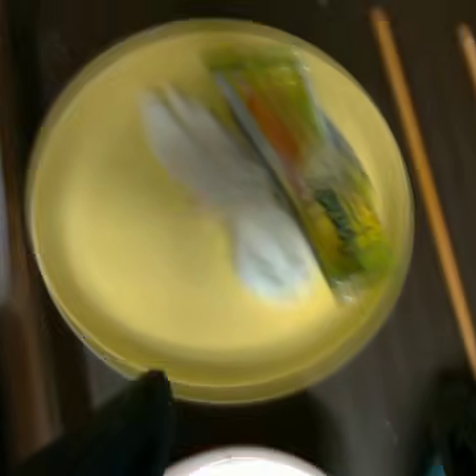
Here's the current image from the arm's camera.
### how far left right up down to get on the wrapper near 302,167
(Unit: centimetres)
Slide 0.3 centimetres right and 0.8 centimetres up.

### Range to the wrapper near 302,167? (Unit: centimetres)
That's 22.0 centimetres.

